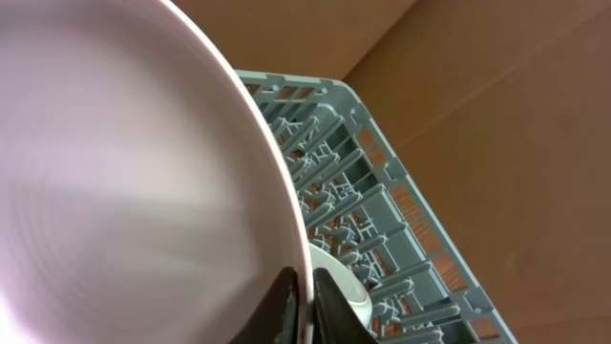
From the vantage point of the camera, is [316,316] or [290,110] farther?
[290,110]

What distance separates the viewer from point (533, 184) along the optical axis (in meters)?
0.471

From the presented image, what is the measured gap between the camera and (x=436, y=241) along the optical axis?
413mm

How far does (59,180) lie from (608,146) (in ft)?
1.883

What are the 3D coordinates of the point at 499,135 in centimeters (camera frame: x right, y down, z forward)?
(30.7, -5.5, 47.9)

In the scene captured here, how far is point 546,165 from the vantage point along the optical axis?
452 mm

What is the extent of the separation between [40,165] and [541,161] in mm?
566

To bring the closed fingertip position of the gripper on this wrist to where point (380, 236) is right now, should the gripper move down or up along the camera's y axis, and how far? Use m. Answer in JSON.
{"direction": "down", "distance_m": 0.052}

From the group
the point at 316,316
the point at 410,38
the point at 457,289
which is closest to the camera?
the point at 316,316

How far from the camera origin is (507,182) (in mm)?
493

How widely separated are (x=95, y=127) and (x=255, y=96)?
25.5 centimetres

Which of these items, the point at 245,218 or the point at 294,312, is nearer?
the point at 294,312

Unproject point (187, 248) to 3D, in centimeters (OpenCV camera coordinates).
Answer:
(-4.2, 2.9, 11.4)

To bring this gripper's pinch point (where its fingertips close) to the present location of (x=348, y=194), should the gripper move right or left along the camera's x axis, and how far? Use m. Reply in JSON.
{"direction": "right", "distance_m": 0.066}

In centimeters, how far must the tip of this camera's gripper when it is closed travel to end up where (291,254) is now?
1.0

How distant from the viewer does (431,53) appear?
51.1cm

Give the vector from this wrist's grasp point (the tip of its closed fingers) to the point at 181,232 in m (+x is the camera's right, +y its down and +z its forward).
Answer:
(-0.044, -0.012, 0.019)

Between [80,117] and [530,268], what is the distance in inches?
24.26

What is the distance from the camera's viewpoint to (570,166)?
435mm

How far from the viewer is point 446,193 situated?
1.854 ft

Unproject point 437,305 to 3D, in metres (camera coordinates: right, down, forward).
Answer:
(0.173, 0.172, 0.394)

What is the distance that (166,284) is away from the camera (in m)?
0.118

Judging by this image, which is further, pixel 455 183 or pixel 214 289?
pixel 455 183

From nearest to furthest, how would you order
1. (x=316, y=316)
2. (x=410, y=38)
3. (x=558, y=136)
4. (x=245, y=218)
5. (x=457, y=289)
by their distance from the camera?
(x=316, y=316)
(x=245, y=218)
(x=457, y=289)
(x=558, y=136)
(x=410, y=38)

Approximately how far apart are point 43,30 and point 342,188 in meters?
0.392

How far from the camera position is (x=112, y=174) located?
11.4 cm
